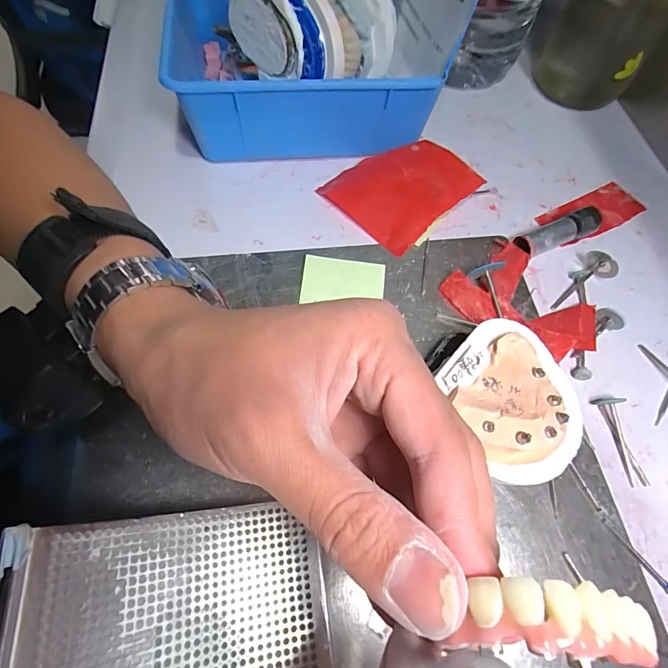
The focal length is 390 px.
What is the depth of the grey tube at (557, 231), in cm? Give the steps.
Edge pixels: (519, 247), (601, 215)
Real size ≈ 5.8 cm
Size in the image = √((601 - 519)² + (247 - 215)²) = 88 px
Depth = focal length · real size / size in the image = 390 · 5.8 / 88 = 25.7 cm
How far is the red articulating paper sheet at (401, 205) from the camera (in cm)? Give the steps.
Edge pixels: (356, 224), (445, 148)
Real size ≈ 8.1 cm
Size in the image = √((445 - 356)² + (224 - 148)²) = 117 px
Depth = focal length · real size / size in the image = 390 · 8.1 / 117 = 27.0 cm
